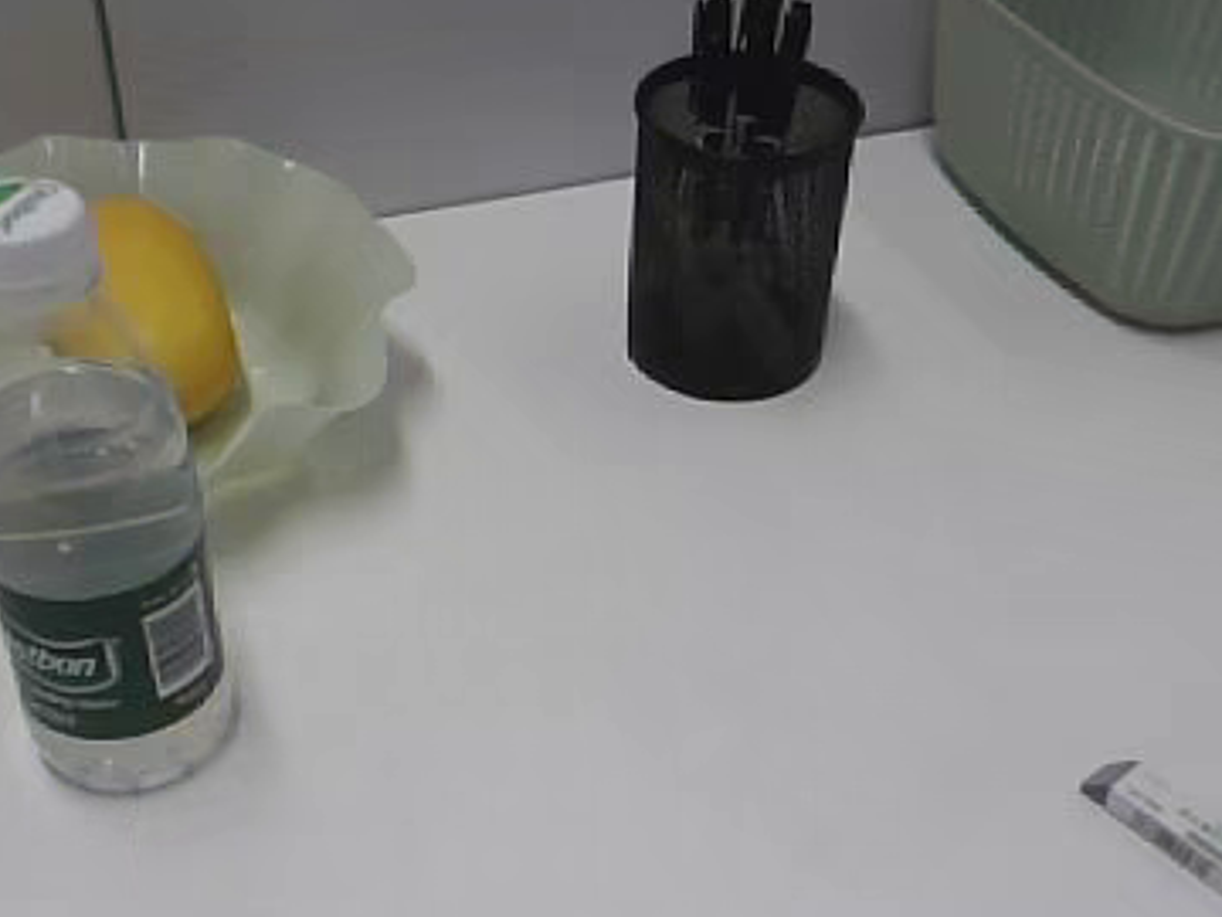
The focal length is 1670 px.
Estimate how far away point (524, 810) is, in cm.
48.5
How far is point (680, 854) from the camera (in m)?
0.47
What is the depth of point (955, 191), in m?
0.76
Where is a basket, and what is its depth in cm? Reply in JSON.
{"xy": [1165, 123], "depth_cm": 61.8}
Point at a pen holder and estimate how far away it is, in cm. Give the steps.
Position in the image: (734, 219)
Edges: (632, 225), (835, 236)
Apparent span = sqrt((835 - 632)^2 + (236 - 225)^2) = 203 px
True span ≈ 7.4 cm
Depth = focal length * true span / apparent span = 1670 * 7.4 / 203 = 60.9 cm
